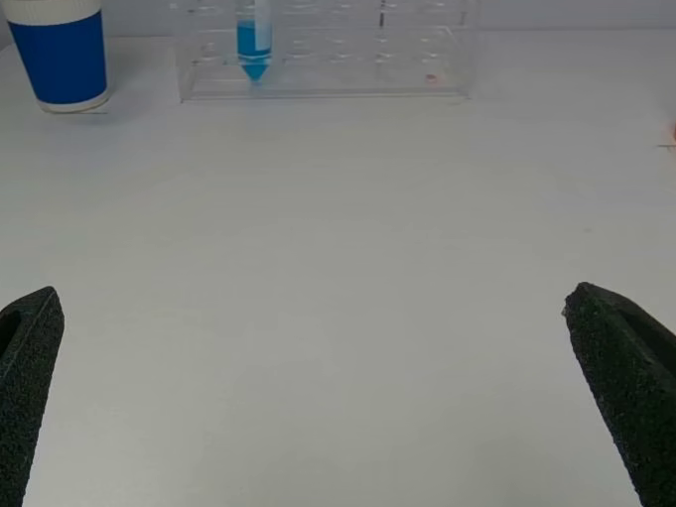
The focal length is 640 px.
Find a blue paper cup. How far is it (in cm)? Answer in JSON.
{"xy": [51, 9], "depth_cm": 46.3}
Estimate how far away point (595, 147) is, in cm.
45.3
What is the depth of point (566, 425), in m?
0.27
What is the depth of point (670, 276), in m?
0.34
